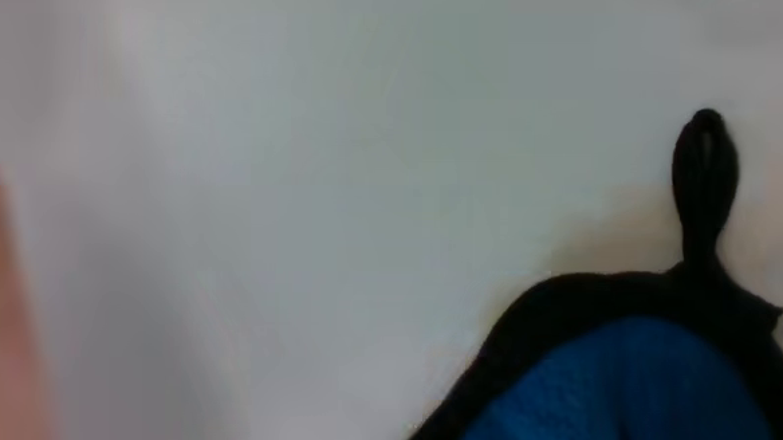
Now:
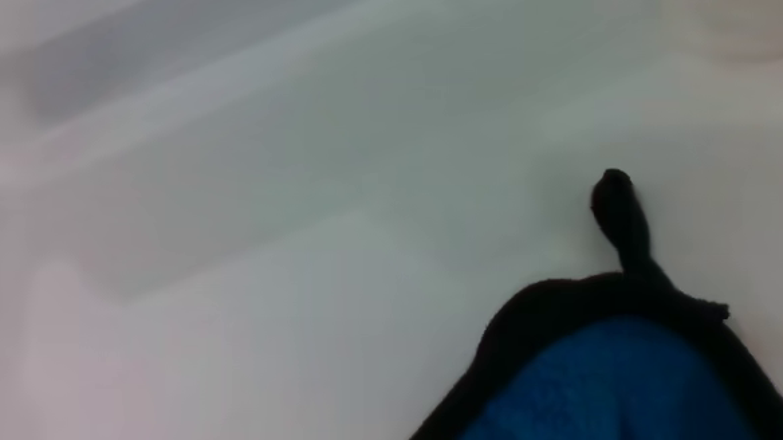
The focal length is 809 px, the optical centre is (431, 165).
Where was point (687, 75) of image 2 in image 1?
out of view
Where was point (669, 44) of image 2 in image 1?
out of view
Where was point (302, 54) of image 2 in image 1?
out of view
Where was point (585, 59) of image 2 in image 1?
out of view
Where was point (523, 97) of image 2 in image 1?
out of view
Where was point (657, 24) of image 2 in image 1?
out of view
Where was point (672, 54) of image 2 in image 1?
out of view
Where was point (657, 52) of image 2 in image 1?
out of view
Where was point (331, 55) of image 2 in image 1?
out of view
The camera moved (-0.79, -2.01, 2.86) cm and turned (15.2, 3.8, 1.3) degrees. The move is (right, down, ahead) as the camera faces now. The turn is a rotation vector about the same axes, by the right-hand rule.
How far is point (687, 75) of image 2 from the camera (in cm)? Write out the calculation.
In image 1: out of view, so can't triangulate
Estimated depth ≈ 25.2 cm
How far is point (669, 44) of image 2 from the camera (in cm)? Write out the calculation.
In image 1: out of view, so can't triangulate
Estimated depth ≈ 25.9 cm
